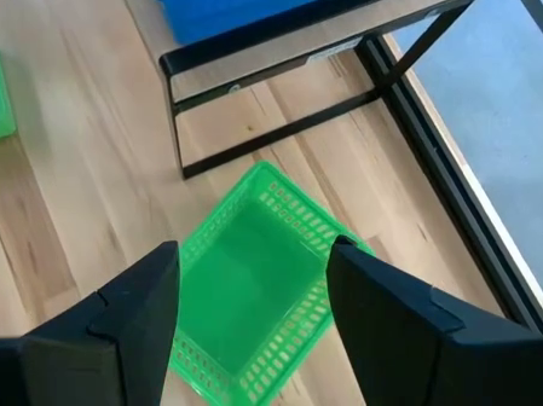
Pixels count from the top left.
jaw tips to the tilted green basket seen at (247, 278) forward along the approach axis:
0.187 meters.
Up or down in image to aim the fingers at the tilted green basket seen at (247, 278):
Down.
